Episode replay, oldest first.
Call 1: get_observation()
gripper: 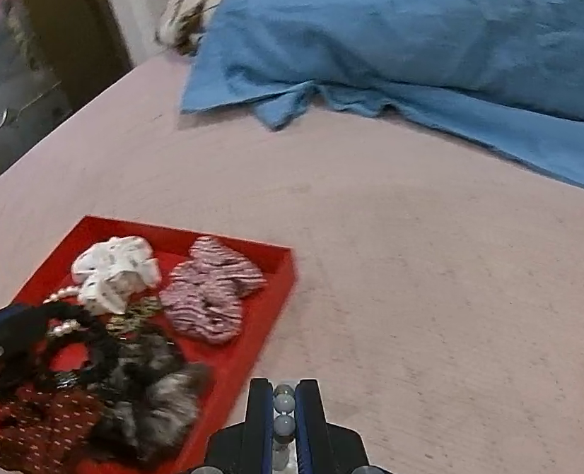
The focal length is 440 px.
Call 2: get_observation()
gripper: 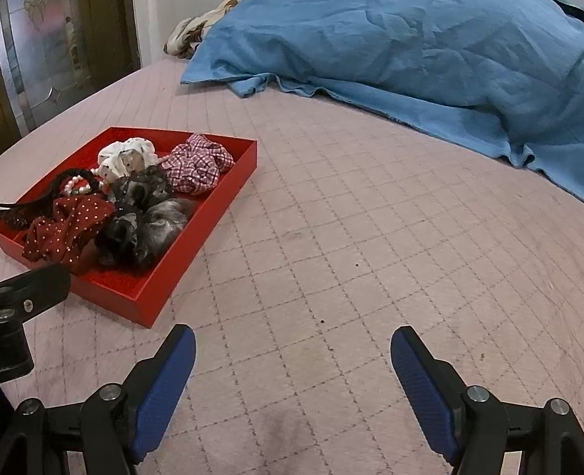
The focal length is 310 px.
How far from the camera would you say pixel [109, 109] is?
About 53.2 cm
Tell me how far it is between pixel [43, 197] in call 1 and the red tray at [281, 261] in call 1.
About 40.1 cm
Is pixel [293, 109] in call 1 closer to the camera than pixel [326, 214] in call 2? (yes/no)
No
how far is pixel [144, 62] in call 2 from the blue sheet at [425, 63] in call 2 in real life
About 112.7 cm
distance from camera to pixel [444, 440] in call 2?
About 6.0 cm
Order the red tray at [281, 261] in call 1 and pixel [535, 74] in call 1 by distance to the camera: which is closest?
The red tray at [281, 261] in call 1
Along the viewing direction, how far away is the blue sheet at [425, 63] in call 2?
About 45.4 cm
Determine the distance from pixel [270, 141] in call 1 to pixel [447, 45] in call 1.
About 24.9 cm
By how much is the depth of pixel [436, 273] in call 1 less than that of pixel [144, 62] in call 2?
70.6 cm
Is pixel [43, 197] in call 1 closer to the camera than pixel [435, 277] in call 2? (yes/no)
No
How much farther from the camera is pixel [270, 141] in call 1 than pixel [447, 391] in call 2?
45.9 cm
